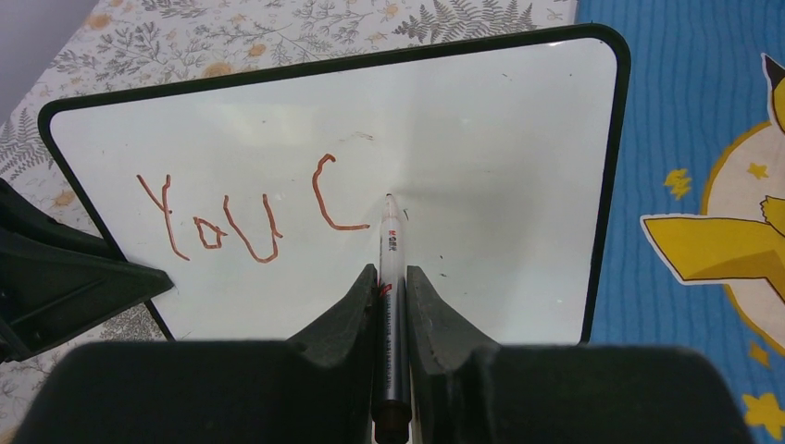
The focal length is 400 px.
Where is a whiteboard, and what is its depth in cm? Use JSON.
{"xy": [462, 127], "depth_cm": 18.8}
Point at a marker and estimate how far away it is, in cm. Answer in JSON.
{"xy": [391, 406], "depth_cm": 9.0}
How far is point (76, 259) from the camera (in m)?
0.234
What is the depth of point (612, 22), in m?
0.395
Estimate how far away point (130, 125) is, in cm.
20.7
